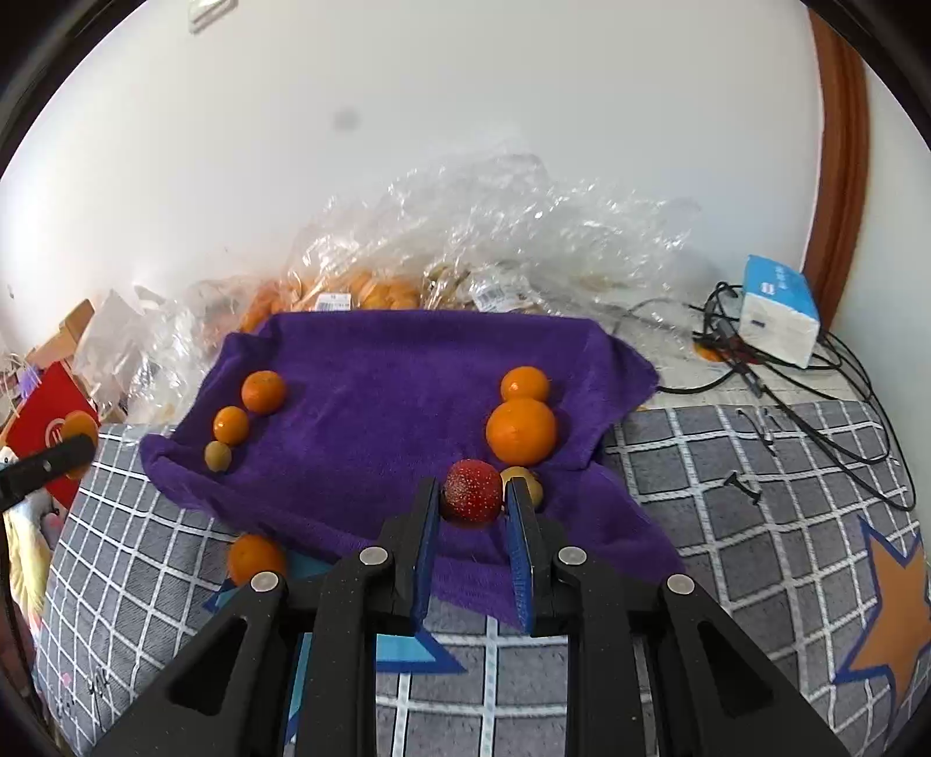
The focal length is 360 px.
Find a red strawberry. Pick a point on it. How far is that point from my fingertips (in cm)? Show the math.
Where the fingertips would meet: at (475, 495), depth ≈ 12.9 cm
Red strawberry: at (473, 484), depth ≈ 11.3 cm
Ahead = object depth - fingertip depth = 11.3 - 12.9 = -1.6 cm
Right of the fingertips ≈ -0.1 cm
Down from the fingertips ≈ -0.8 cm
Straight-line distance = sqrt(ahead^2 + right^2 + down^2) = sqrt((-1.6)^2 + (-0.1)^2 + (-0.8)^2) = 1.8 cm
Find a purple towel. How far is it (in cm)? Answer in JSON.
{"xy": [393, 398], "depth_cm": 27.5}
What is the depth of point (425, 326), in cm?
30.5
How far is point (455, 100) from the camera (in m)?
0.287
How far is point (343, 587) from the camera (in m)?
0.068
